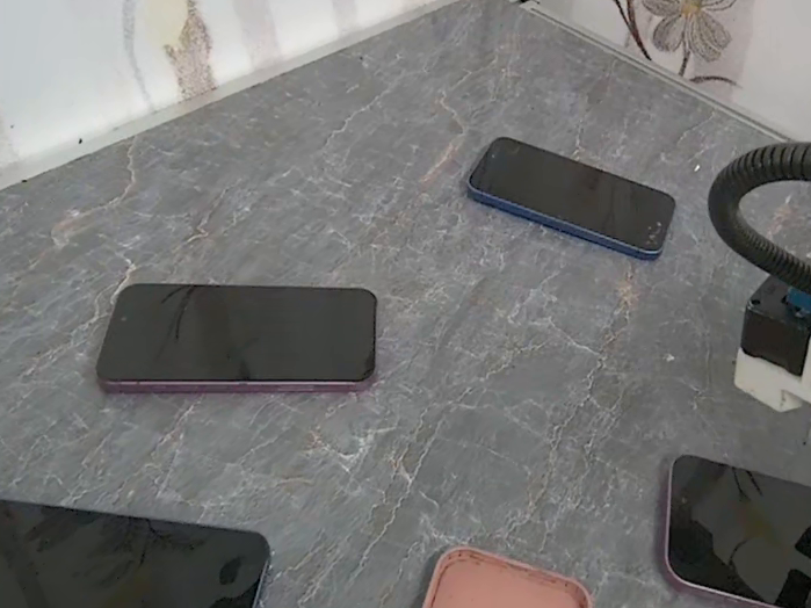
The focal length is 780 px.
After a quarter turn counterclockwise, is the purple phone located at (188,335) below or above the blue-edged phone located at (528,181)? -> Below.
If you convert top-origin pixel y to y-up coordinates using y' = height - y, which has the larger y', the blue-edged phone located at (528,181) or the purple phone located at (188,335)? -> The blue-edged phone.
